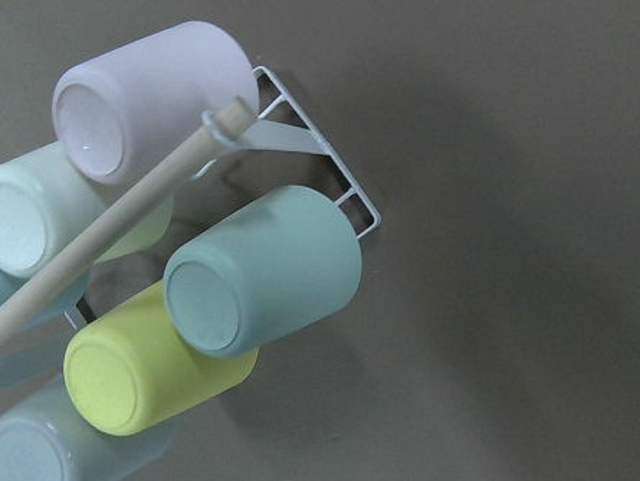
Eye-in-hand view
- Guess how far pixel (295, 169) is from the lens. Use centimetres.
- I'd estimate 45.4 centimetres.
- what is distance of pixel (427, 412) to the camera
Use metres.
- The camera is 0.442 metres from pixel (427, 412).
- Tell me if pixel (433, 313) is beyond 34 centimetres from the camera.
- Yep.
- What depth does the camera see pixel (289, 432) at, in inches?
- Close to 18.5 inches.
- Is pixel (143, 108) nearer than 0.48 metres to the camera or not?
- Yep.
